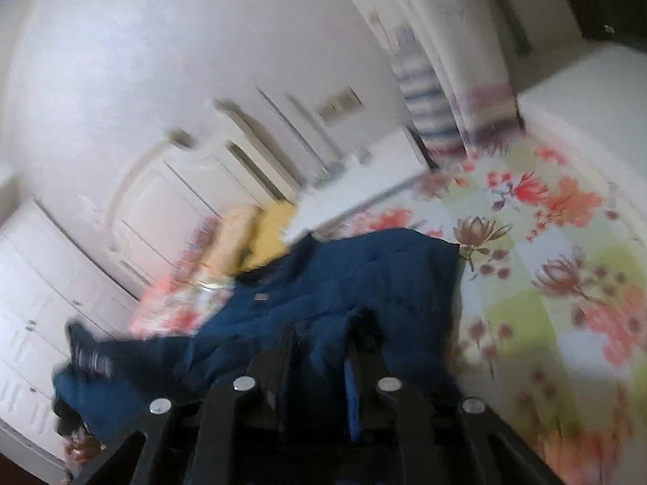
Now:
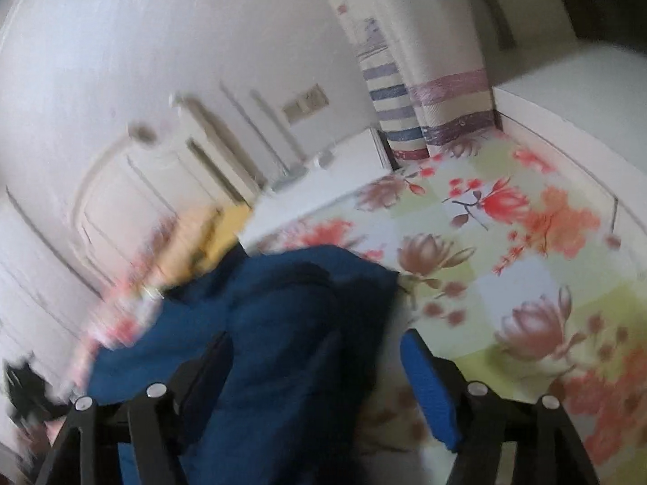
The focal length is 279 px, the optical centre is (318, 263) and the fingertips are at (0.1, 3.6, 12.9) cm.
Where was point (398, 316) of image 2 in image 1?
[462, 276]
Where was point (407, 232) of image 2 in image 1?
[459, 216]
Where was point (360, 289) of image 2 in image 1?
[434, 256]
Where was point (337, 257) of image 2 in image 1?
[410, 236]
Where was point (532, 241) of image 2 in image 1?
[552, 218]
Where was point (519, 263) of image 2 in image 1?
[544, 234]
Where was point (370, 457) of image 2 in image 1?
[457, 377]
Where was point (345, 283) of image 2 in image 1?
[421, 254]
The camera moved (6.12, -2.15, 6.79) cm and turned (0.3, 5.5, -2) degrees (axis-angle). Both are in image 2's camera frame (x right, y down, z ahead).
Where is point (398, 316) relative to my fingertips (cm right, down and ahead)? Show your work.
In image 1: (462, 276)
Lens distortion: noticeable, but triangulation still works here
Corrected for the turn = (462, 276) rotated by (-0.3, -5.5, 2) degrees = (429, 281)
Shift in y = 281 - 316 = -35 px
Pixels from centre = 281 - 263 = 18 px
Depth = (focal length * move down - pixels from centre * move ahead) / shift = (279 * (-2.15) - 18 * 6.79) / (-35) = (-599.85 - 122.22) / (-35) = -722.07 / (-35) = 20.6 cm
Right of the camera: about 6.2 cm
Down from the camera: about 4.1 cm
From the fingertips = (right, down, depth) - fingertips = (6.2, 4.1, 20.6) - (0.1, 3.6, 12.9) = (6.1, 0.5, 7.7) cm
Between the fingers? no
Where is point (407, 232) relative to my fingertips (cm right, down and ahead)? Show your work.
In image 1: (459, 216)
Lens distortion: too large to triangulate
Depth by eye: about 26.7 cm
Right of the camera: about 8.9 cm
Down from the camera: about -3.1 cm
From the fingertips = (right, down, depth) - fingertips = (8.9, -3.1, 26.7) - (0.1, 3.6, 12.9) = (8.8, -6.7, 13.8) cm
Between the fingers? no
